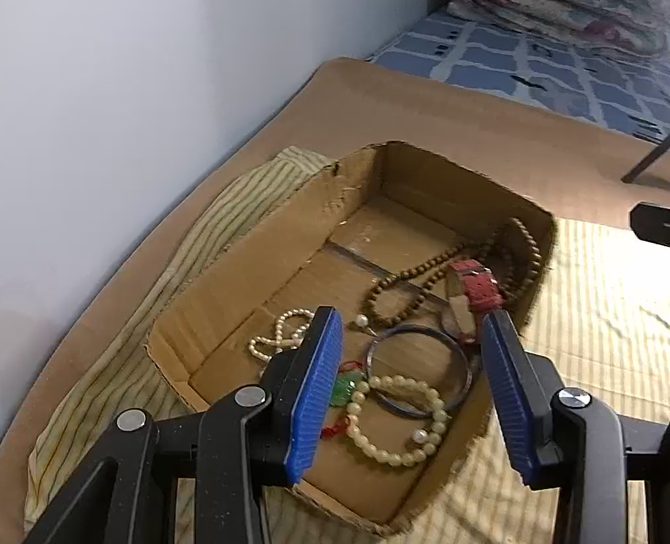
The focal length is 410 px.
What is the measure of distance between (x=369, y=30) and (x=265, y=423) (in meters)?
0.770

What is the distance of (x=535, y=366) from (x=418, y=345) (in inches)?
7.45

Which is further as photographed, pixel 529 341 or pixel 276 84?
pixel 276 84

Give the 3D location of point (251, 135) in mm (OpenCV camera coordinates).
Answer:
(-106, -162, 472)

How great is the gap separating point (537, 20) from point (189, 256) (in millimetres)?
1094

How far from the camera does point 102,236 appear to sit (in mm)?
313

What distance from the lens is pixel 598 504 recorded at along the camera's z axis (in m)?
0.046

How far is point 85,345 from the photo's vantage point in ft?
0.880

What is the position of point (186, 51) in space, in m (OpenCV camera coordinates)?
(-0.146, -0.194, 0.320)

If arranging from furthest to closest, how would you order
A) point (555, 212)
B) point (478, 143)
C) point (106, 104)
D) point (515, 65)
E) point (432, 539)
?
1. point (515, 65)
2. point (478, 143)
3. point (555, 212)
4. point (106, 104)
5. point (432, 539)

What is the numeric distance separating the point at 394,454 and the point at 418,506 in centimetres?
5.9

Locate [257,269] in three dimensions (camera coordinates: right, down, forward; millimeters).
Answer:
(-53, -1, 277)

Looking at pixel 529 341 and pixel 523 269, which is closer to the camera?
pixel 529 341

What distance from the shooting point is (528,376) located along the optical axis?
0.082m

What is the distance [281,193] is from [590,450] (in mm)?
346

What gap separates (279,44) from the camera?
44.8 cm

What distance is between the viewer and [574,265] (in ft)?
1.060

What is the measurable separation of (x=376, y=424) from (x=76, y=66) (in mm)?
316

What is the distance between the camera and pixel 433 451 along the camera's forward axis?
8.73 inches

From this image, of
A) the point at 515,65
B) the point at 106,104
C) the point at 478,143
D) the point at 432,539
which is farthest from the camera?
the point at 515,65

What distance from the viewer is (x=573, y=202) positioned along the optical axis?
0.385m

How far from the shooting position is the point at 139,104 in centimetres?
29.9

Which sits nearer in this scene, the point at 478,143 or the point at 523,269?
the point at 523,269
